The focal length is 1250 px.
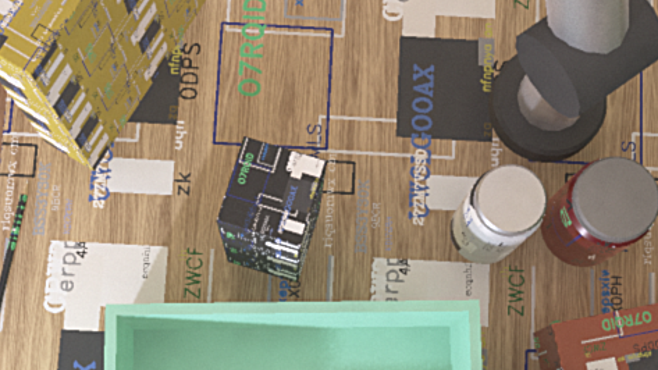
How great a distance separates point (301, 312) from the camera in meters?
0.999

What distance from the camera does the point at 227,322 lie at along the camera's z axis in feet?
3.466

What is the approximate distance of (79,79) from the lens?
95.7 centimetres

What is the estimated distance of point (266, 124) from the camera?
3.791 feet

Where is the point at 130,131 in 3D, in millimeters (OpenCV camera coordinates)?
(-183, -49, 1149)

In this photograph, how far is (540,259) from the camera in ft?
3.732

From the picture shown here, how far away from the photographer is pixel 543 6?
1190 millimetres

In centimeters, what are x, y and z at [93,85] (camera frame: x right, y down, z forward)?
(-18.8, -7.9, 99.7)

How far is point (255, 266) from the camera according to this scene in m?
1.101

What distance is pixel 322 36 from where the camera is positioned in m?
1.175

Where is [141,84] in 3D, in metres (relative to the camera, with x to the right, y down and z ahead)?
(-0.169, -0.091, 1.126)

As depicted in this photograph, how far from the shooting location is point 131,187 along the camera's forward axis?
1.138 m
